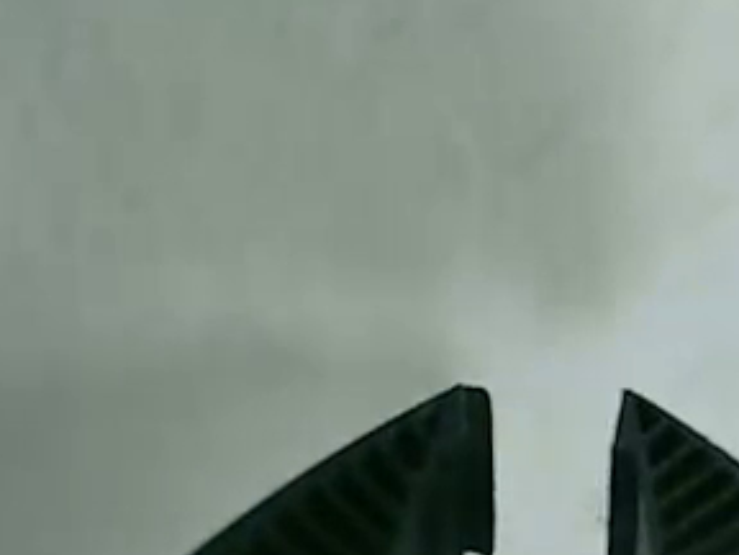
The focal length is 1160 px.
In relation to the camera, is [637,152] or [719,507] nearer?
[719,507]

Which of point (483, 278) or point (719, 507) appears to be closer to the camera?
point (719, 507)

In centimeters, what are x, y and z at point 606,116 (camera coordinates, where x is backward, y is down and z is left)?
(-14.3, -2.0, -3.0)

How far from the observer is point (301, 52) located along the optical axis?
0.144 m

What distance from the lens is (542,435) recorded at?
0.486 feet

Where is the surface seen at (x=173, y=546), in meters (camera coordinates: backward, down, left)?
(-0.152, 0.034, 0.024)

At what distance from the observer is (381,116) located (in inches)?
5.68

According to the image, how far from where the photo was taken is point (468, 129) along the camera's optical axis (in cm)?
14.4

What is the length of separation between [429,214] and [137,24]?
0.137 ft

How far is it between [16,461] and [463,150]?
0.067m

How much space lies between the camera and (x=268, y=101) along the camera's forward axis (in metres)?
0.145

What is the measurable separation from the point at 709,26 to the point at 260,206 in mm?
60

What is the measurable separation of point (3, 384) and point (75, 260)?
0.057 feet

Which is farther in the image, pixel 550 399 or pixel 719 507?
pixel 550 399

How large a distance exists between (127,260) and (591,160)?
5.9cm

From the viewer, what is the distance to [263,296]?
0.484 feet

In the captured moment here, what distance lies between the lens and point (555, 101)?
0.469ft

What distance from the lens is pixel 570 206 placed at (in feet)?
0.474

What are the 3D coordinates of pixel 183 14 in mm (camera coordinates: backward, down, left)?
(-144, -32, 22)

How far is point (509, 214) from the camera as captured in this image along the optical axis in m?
0.145
